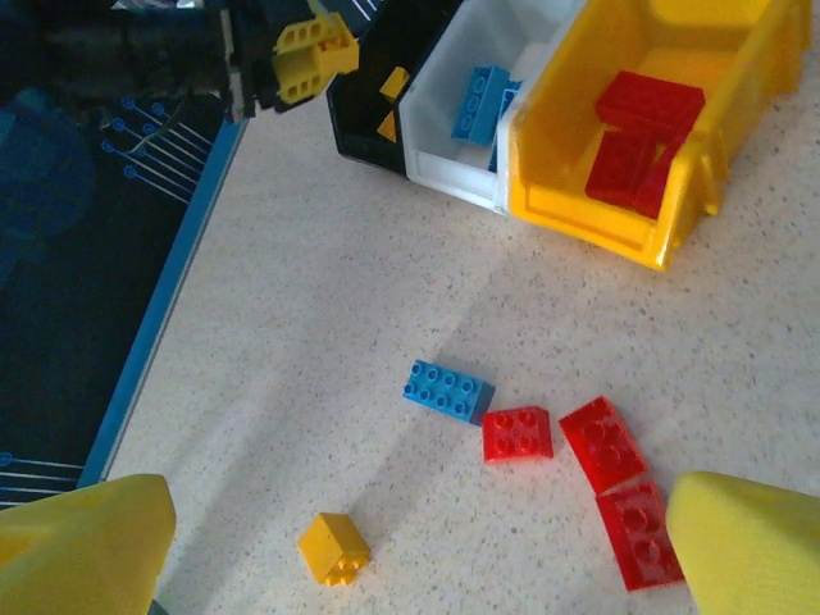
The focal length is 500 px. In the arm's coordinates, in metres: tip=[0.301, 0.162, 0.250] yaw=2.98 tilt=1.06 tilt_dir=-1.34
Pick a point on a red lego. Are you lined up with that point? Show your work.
Red lego: at (633, 513)
Going straight down, the gripper lands at: (674, 544)
Offset right in the picture ≈ -0.012 m
Offset up in the picture ≈ 0.014 m
Picture right, in the arm's axes = (cos(yaw), sin(yaw)) = (cos(2.98), sin(2.98)) = (-0.987, 0.161)
Picture up, in the arm's axes = (-sin(yaw), cos(yaw)) = (-0.161, -0.987)
Move = offset right × picture right + offset up × picture up = -0.012 × (-0.987, 0.161) + 0.014 × (-0.161, -0.987) = (0.010, -0.016) m
Goal = tip + move = (0.301, 0.162) + (0.010, -0.016) = (0.311, 0.146) m
Distance to move = √(0.010² + (-0.016)²) = 0.019 m
Lined up (within 0.02 m)? 0.019 < 0.02, so yes
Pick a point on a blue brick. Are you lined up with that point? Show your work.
Blue brick: at (459, 396)
Going straight down, the gripper lands at: (674, 544)
Offset right in the picture ≈ -0.114 m
Offset up in the picture ≈ 0.099 m
Picture right, in the arm's axes = (cos(yaw), sin(yaw)) = (cos(2.98), sin(2.98)) = (-0.987, 0.161)
Picture up, in the arm's axes = (-sin(yaw), cos(yaw)) = (-0.161, -0.987)
Move = offset right × picture right + offset up × picture up = -0.114 × (-0.987, 0.161) + 0.099 × (-0.161, -0.987) = (0.097, -0.116) m
Goal = tip + move = (0.301, 0.162) + (0.097, -0.116) = (0.398, 0.046) m
Distance to move = √(0.097² + (-0.116)²) = 0.151 m
Lined up (within 0.02 m)? 0.151 ≥ 0.02, so no
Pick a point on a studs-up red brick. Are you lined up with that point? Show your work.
Studs-up red brick: at (610, 460)
Going straight down, the gripper lands at: (674, 544)
Offset right in the picture ≈ -0.019 m
Offset up in the picture ≈ 0.042 m
Picture right, in the arm's axes = (cos(yaw), sin(yaw)) = (cos(2.98), sin(2.98)) = (-0.987, 0.161)
Picture up, in the arm's axes = (-sin(yaw), cos(yaw)) = (-0.161, -0.987)
Move = offset right × picture right + offset up × picture up = -0.019 × (-0.987, 0.161) + 0.042 × (-0.161, -0.987) = (0.012, -0.045) m
Goal = tip + move = (0.301, 0.162) + (0.012, -0.045) = (0.313, 0.117) m
Distance to move = √(0.012² + (-0.045)²) = 0.047 m
Lined up (within 0.02 m)? 0.047 ≥ 0.02, so no
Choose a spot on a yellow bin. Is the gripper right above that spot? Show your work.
Yellow bin: at (659, 35)
Going straight down, the gripper lands at: (674, 544)
Offset right in the picture ≈ 0.074 m, after correcting for the viewing angle (in raw pixels, the point is left of the landing spot)
Offset up in the picture ≈ 0.330 m
Picture right, in the arm's axes = (cos(yaw), sin(yaw)) = (cos(2.98), sin(2.98)) = (-0.987, 0.161)
Picture up, in the arm's axes = (-sin(yaw), cos(yaw)) = (-0.161, -0.987)
Move = offset right × picture right + offset up × picture up = 0.074 × (-0.987, 0.161) + 0.330 × (-0.161, -0.987) = (-0.126, -0.314) m
Goal = tip + move = (0.301, 0.162) + (-0.126, -0.314) = (0.175, -0.152) m
Distance to move = √((-0.126)² + (-0.314)²) = 0.338 m
Lined up (within 0.02 m)? 0.338 ≥ 0.02, so no
